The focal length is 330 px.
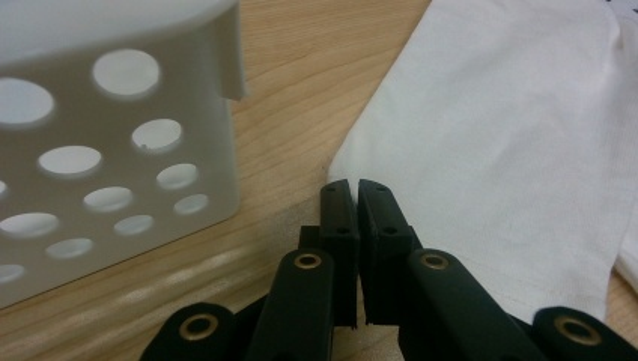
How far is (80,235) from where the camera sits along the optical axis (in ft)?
0.257

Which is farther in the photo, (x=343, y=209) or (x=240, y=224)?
(x=240, y=224)

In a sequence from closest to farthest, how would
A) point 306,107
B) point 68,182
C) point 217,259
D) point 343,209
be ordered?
1. point 68,182
2. point 343,209
3. point 217,259
4. point 306,107

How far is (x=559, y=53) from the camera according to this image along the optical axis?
7.31 inches

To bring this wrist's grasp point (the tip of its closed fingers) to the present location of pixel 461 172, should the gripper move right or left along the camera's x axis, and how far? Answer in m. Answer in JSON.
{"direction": "right", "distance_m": 0.045}

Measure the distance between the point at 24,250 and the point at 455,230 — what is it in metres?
0.115

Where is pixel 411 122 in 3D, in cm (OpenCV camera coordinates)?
(4.2, -2.6, 14.7)

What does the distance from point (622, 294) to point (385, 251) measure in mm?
85

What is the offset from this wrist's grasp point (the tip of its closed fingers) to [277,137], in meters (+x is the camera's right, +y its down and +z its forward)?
(-0.027, -0.025, 0.022)

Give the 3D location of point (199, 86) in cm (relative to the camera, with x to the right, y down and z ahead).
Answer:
(-2.1, -1.7, 5.8)

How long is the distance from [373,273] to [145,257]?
0.246ft

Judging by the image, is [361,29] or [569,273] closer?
[569,273]

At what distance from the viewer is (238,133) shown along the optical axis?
13.4cm

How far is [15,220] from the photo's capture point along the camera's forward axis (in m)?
0.065

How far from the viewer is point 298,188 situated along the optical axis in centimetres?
12.5

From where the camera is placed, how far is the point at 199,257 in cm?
10.7

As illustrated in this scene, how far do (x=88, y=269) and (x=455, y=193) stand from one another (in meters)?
0.120

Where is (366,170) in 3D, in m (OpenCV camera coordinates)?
(0.017, -0.004, 0.117)

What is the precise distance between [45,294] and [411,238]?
0.106 metres

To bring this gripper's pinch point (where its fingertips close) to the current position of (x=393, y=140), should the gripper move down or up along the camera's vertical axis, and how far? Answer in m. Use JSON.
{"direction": "up", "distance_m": 0.024}

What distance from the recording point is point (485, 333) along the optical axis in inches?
1.95

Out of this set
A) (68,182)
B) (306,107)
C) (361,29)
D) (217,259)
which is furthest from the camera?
(361,29)

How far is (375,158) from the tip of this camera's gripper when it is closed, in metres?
0.022

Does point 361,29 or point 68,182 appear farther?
point 361,29

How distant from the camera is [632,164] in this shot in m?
0.143

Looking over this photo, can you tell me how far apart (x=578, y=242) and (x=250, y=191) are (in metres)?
0.115

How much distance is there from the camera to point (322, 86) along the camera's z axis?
153mm
